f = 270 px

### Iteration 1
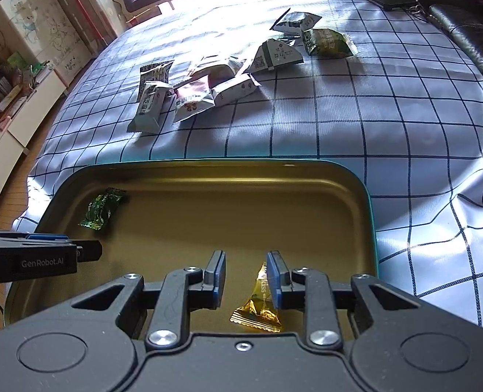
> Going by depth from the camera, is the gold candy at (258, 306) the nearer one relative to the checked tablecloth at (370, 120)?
Yes
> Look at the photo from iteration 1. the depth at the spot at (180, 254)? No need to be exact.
Around 22 centimetres

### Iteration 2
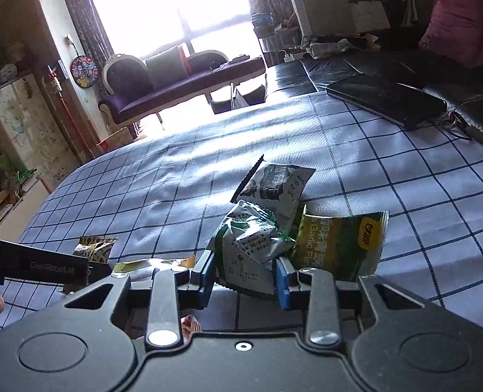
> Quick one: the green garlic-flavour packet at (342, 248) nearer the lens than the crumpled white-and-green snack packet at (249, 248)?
No
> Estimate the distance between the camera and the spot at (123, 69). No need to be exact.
Around 252 centimetres
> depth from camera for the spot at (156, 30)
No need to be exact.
Around 253 centimetres
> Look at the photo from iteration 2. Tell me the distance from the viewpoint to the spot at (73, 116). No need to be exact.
Around 226 centimetres
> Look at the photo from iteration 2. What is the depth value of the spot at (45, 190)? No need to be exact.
Around 197 centimetres
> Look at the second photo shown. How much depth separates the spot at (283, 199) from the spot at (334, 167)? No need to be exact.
Around 3 centimetres
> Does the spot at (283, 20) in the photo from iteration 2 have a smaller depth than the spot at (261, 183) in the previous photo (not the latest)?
No
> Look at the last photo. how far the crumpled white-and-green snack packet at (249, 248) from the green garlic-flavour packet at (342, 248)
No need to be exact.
Around 7 centimetres
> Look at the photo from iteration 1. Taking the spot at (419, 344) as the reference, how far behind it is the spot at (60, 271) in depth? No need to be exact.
Around 10 centimetres
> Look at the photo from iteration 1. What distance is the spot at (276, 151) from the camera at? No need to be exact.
Around 24 centimetres
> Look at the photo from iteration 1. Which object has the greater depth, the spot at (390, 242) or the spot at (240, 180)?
The spot at (240, 180)
